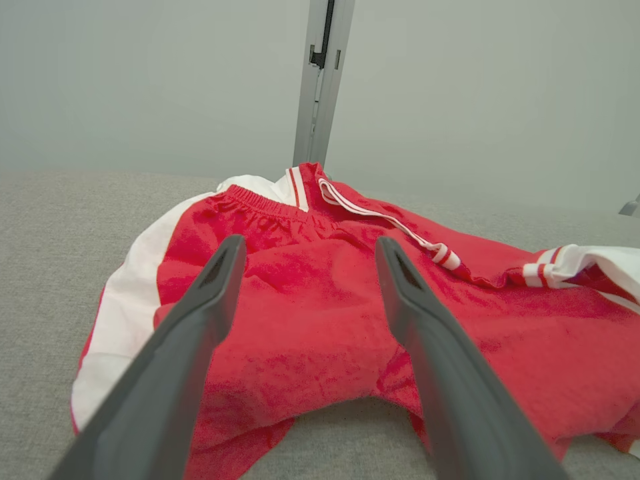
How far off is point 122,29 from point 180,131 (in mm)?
202

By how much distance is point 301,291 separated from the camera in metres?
0.222

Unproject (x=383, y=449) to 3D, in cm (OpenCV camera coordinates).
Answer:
(3.5, 11.8, 18.7)

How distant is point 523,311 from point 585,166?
0.919 metres

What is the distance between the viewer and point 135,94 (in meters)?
0.611

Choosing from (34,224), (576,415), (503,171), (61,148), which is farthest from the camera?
(503,171)

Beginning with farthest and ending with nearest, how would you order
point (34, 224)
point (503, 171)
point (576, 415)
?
1. point (503, 171)
2. point (34, 224)
3. point (576, 415)

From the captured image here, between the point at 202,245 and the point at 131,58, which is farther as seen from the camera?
the point at 131,58

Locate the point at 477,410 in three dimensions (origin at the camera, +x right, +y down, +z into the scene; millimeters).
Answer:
(29, 31, 62)

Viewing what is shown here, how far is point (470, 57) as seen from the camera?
673 mm

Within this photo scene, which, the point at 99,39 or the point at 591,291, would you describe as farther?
the point at 99,39

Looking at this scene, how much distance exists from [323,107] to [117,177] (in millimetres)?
449

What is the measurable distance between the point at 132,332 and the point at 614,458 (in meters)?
0.313

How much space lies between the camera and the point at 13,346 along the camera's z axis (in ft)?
0.627

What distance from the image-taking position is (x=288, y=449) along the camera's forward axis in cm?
17.8

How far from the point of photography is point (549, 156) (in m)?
0.853

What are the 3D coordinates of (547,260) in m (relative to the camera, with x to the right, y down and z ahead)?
(0.153, 0.014, 0.227)

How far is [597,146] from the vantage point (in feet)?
2.808

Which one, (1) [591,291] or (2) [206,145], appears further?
(2) [206,145]

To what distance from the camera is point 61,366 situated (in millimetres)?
187

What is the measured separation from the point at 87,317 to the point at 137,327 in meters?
0.043

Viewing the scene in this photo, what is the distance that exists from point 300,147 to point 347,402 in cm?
62.0

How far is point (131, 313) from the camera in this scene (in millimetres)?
214
